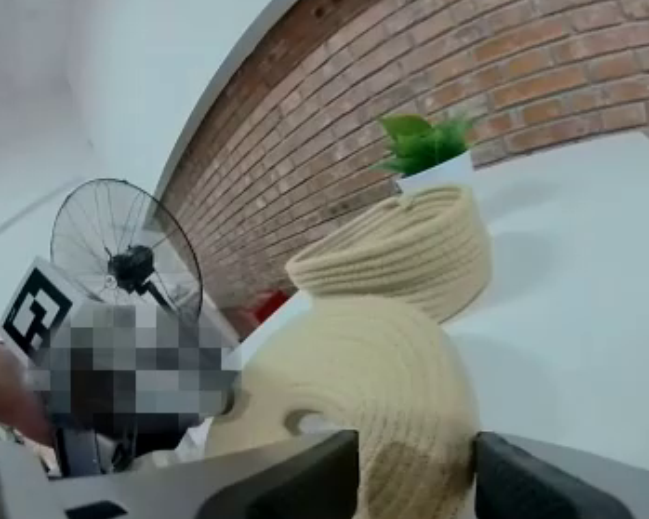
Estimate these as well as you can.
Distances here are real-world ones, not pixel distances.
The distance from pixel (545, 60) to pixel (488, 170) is 30.6 centimetres.
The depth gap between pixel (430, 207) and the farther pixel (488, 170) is 35.3 centimetres.
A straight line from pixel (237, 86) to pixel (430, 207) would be 119.5 centimetres long.
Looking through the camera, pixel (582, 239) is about 19.1 centimetres away.
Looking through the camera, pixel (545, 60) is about 45.7 centimetres away.
